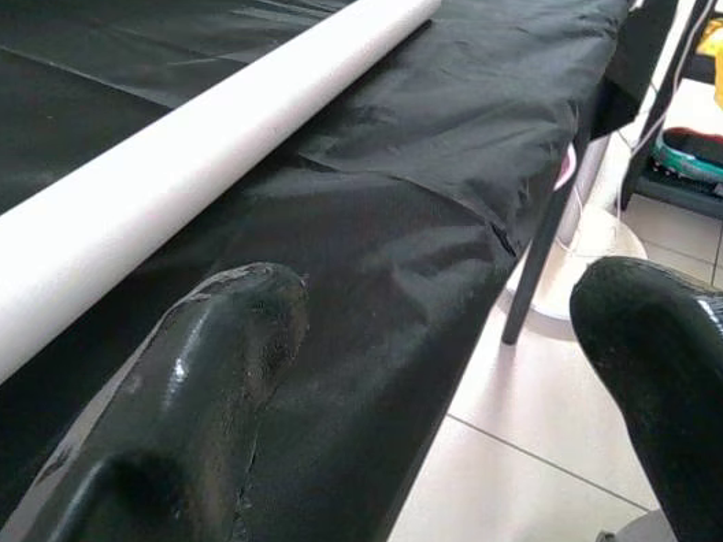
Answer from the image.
Given pixel (463, 85) and pixel (427, 185), return the one closer to the camera.
pixel (427, 185)
What distance separates pixel (481, 160) from pixel (463, 85)? Report lengths in m. No need to be exact.
0.07 metres
Distance between pixel (722, 386) and pixel (489, 489) please
Report lengths in m. No need to be exact.
0.86 metres
If you stretched a string from pixel (427, 185) straight to pixel (670, 405), how long would it be? Report lengths in m. No need to be exact.
0.15 metres
Is pixel (670, 405) in excess of 0.04 metres from the lens?
yep
Would you say pixel (722, 386) is behind pixel (481, 160), depth-wise, from the camera's view?
nope
Let me know the depth of pixel (489, 489). Report lengths in m. No need to be exact.
0.85 metres
Judge whether pixel (240, 430) lies more than 0.036 metres away from the camera.
yep
